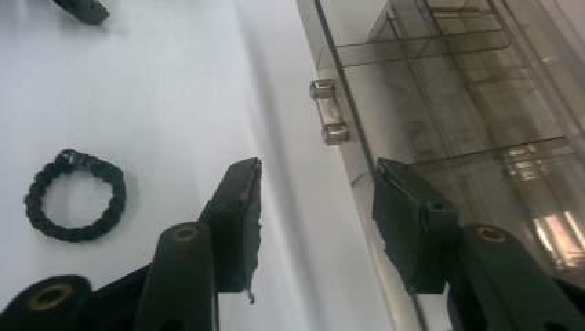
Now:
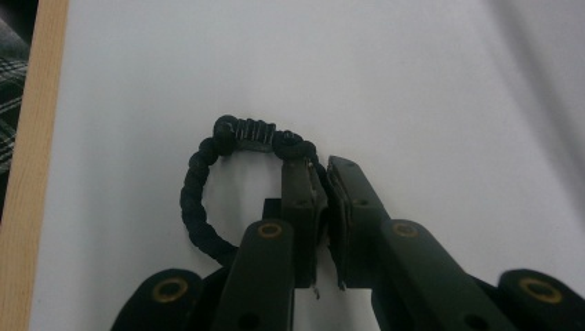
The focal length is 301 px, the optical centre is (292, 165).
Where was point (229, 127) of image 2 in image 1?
[69, 157]
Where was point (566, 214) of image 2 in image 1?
[274, 204]
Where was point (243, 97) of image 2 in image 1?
[85, 136]
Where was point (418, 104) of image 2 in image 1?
[201, 141]
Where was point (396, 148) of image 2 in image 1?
[181, 168]
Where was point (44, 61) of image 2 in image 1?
out of view
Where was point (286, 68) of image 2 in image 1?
[118, 118]
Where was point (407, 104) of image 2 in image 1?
[194, 141]
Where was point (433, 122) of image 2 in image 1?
[208, 152]
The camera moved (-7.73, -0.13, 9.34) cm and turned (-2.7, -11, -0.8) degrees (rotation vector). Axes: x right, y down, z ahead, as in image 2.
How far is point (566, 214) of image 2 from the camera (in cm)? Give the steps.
Match in image 1: (274, 204)
Lens distortion: small
Corrected for the turn = (274, 204) rotated by (2.7, 11, 0.8) degrees = (332, 190)
Disparity in x = 332 − 566 = -234 px
Pixels from centre = 332 − 292 = 40 px
Depth = (focal length × move right − pixels from centre × move ahead) ÷ disparity = (301 × (-7.73) − 40 × 9.34) ÷ (-234) = (-2326.73 − 373.6) ÷ (-234) = -2700.33 ÷ (-234) = 11.5 cm
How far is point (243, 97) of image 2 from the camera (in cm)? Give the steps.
Match in image 1: (85, 136)
Lens distortion: small
Corrected for the turn = (85, 136) rotated by (2.7, 11, 0.8) degrees = (161, 123)
Disparity in x = 161 − 243 = -82 px
Pixels from centre = 161 − 292 = -131 px
Depth = (focal length × move right − pixels from centre × move ahead) ÷ disparity = (301 × (-7.73) − (-131) × 9.34) ÷ (-82) = (-2326.73 − (-1223.54)) ÷ (-82) = -1103.19 ÷ (-82) = 13.5 cm
